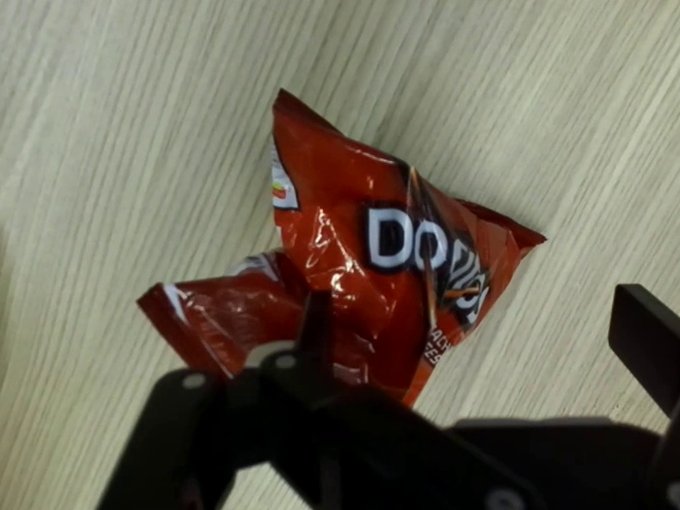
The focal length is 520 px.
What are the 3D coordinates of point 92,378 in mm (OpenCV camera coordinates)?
(-116, 58, 253)

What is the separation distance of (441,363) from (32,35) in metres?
0.23

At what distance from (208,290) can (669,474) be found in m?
0.12

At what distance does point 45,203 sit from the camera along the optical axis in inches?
9.24

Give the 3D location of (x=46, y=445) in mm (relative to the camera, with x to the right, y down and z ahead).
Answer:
(-141, 92, 260)

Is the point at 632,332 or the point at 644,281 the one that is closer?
the point at 632,332

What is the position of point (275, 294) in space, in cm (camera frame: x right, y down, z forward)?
(-1.9, 1.2, 15.6)

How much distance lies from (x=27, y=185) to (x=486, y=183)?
0.20 meters

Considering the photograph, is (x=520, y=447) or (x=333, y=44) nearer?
(x=520, y=447)

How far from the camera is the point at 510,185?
23.5cm

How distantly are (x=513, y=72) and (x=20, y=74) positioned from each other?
207 mm

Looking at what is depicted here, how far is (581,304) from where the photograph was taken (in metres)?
0.25

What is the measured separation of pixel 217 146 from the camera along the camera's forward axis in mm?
230

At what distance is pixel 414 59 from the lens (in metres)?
0.22

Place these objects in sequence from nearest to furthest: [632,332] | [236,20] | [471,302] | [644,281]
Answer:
[632,332] < [471,302] < [236,20] < [644,281]

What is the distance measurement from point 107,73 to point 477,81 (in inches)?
6.16

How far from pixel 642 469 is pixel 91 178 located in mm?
228

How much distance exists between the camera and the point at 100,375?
25.3cm

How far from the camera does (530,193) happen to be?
23.5 centimetres

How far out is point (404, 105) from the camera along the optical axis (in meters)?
0.23

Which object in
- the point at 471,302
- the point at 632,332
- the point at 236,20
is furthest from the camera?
the point at 236,20

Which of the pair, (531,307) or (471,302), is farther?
(531,307)

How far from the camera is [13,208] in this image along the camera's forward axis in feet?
0.77
